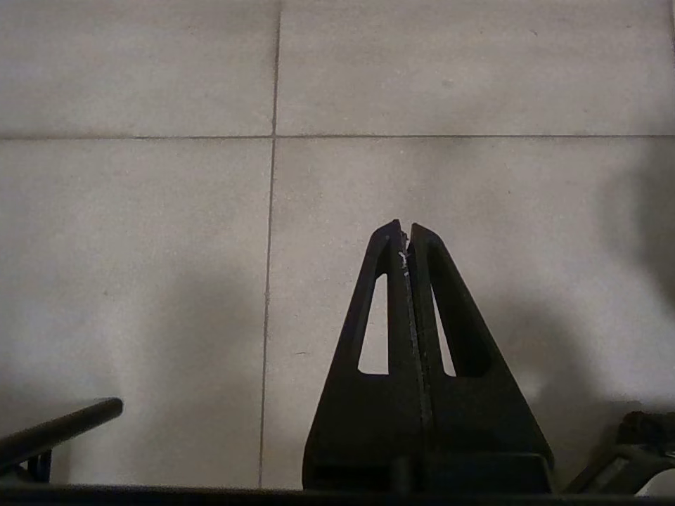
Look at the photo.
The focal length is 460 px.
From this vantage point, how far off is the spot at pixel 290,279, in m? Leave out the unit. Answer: 0.627
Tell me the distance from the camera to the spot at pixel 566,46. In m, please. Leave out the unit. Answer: 0.638
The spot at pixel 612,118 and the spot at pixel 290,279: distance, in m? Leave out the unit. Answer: 0.498
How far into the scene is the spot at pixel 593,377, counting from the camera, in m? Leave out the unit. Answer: 0.574
